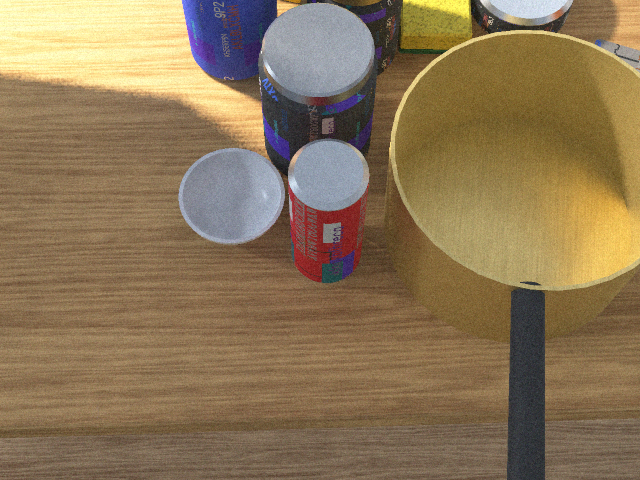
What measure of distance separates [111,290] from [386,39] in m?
0.289

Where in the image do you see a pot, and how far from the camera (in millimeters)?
(517,200), 788 millimeters

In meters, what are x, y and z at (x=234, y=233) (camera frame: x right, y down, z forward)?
(-0.066, -0.005, 0.774)

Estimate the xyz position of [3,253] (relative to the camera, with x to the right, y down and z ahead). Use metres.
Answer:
(-0.242, 0.010, 0.771)

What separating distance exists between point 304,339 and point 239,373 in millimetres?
54

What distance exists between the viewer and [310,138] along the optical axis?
0.725m

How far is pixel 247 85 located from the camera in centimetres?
83.4

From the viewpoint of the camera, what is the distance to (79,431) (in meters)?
0.731

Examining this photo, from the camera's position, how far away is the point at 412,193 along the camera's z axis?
2.592 ft

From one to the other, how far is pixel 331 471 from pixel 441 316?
0.893 m

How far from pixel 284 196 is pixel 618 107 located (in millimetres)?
256

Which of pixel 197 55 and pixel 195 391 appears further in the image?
pixel 197 55

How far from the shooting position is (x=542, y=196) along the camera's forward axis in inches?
31.09

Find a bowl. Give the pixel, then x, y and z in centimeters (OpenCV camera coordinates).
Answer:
(231, 196), at (-6.9, -3.4, 78.8)

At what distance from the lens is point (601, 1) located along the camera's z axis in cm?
87.2

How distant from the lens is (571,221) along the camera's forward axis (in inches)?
30.75

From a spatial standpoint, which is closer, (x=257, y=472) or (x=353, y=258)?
(x=353, y=258)

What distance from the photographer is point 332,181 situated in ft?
2.125

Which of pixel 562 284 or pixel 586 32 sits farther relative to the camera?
pixel 586 32
